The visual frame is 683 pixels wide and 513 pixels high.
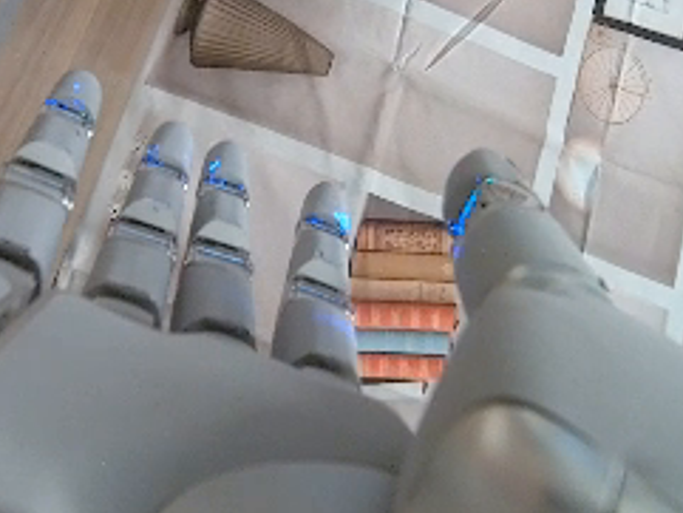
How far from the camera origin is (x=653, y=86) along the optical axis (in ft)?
1.967

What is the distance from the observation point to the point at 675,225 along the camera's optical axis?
0.597 m

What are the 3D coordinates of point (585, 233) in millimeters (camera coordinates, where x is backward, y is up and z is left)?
(-576, 21, -203)

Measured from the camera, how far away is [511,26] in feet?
1.876

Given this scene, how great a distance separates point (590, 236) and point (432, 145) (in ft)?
0.508

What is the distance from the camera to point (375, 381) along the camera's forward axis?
0.528 metres

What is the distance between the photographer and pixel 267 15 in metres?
0.522

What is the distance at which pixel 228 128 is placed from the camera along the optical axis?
0.508 metres

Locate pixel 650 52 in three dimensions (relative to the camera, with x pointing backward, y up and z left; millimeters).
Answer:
(-601, 174, -274)

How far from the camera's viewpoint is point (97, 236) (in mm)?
477

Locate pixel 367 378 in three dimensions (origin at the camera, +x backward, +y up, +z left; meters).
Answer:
(-0.526, -0.089, -0.016)

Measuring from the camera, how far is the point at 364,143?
0.534 metres

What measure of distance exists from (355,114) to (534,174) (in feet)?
0.533

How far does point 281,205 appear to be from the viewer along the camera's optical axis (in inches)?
20.26
